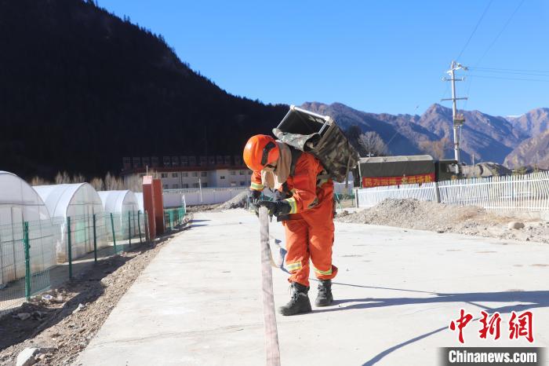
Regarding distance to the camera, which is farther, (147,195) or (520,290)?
(147,195)

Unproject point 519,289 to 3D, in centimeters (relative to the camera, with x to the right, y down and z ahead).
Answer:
(263, 114, 532)

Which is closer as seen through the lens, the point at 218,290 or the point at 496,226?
the point at 218,290

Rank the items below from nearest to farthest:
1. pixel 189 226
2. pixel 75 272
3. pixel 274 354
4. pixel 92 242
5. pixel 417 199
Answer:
pixel 274 354
pixel 75 272
pixel 92 242
pixel 417 199
pixel 189 226

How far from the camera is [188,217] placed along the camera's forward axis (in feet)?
155

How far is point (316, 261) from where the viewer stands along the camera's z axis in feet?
16.5

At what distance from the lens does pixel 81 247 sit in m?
17.3

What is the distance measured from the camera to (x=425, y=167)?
131ft

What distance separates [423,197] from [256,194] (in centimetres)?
2138

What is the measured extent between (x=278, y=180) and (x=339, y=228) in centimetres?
1480

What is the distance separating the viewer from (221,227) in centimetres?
2508

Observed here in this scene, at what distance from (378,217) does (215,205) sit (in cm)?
5005

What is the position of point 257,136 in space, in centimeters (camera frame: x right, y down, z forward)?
(-15, -43, 453)

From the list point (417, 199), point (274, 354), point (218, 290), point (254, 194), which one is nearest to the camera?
point (274, 354)

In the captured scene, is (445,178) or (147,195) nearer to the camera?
(147,195)

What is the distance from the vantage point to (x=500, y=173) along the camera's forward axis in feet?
177

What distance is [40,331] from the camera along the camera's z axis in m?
6.89

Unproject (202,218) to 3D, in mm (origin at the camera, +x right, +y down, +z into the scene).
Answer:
(-5748, 2858, 39719)

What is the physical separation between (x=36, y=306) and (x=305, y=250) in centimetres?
596

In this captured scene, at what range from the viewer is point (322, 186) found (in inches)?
203

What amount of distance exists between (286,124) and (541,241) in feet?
24.2

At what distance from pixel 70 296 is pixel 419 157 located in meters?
35.4

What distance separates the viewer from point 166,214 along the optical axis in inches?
1320
